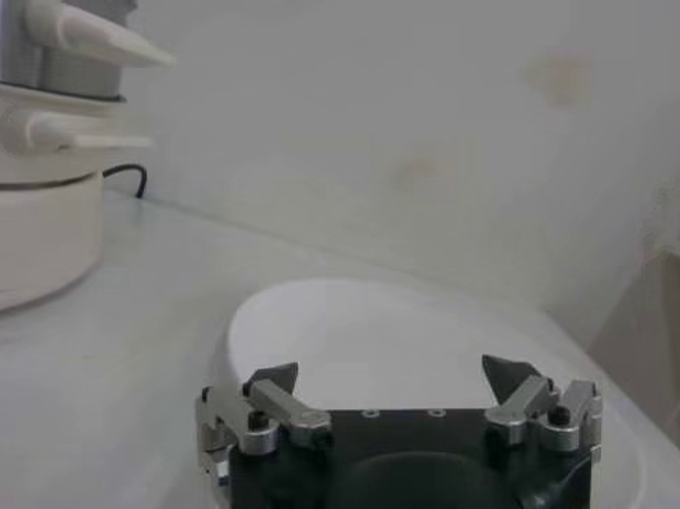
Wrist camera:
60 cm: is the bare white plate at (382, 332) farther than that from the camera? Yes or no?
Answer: No
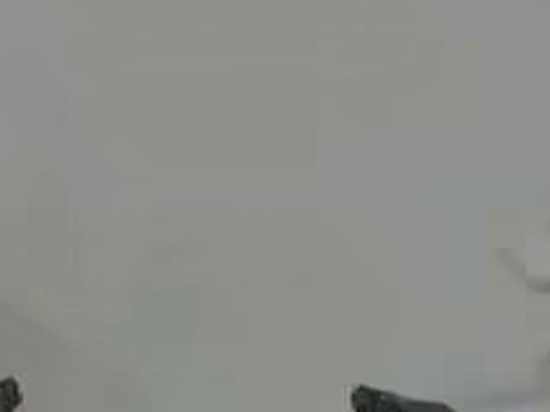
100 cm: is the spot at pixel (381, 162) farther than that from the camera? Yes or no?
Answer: No
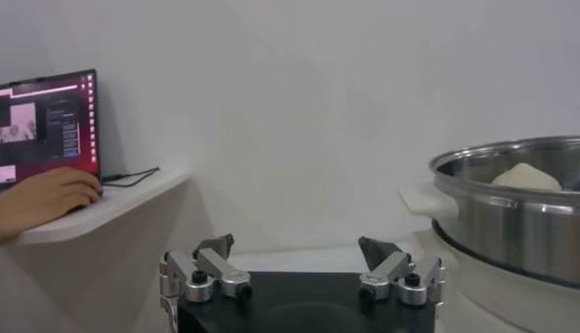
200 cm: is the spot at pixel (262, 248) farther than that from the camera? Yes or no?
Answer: No
